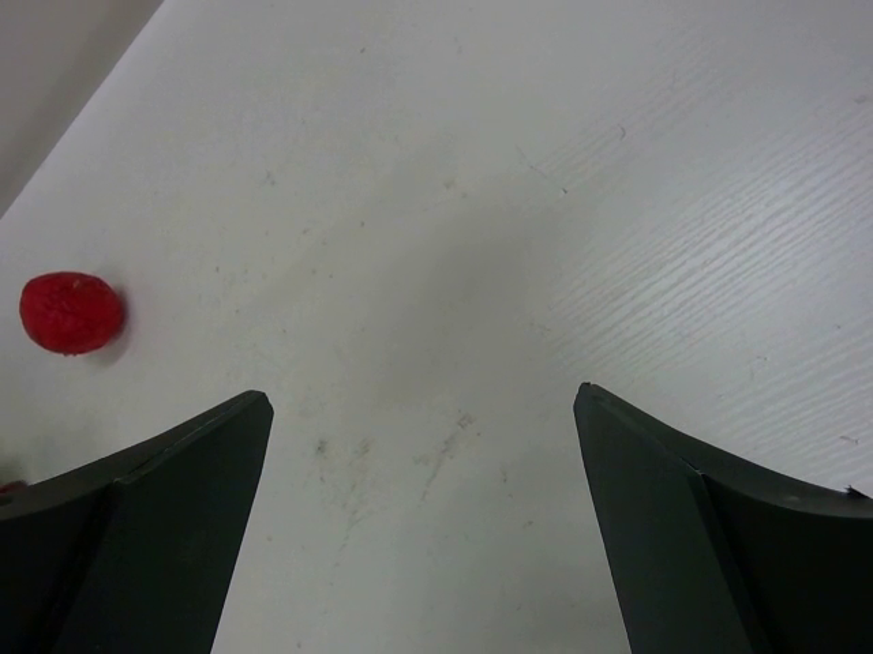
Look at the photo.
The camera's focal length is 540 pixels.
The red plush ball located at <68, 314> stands 2.5 inches high.
